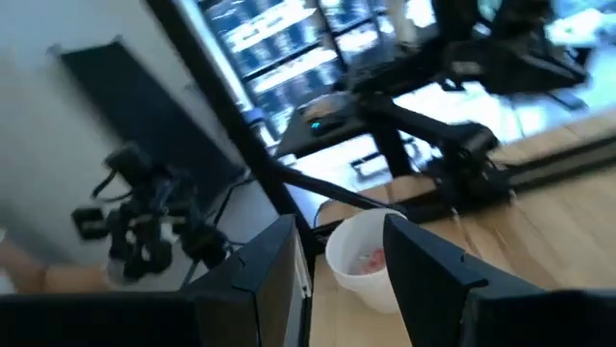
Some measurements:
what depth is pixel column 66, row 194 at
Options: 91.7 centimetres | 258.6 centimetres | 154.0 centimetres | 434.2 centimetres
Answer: 258.6 centimetres
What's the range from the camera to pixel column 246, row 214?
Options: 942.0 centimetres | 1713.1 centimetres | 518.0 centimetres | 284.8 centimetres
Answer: 284.8 centimetres
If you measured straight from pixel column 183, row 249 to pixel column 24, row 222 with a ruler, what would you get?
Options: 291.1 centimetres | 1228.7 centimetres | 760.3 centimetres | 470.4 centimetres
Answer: 291.1 centimetres
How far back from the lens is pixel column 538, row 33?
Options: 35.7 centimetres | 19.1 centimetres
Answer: 35.7 centimetres
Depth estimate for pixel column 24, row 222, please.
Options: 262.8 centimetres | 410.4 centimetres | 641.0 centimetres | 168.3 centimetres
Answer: 262.8 centimetres
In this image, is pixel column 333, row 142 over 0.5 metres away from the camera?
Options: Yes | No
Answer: Yes
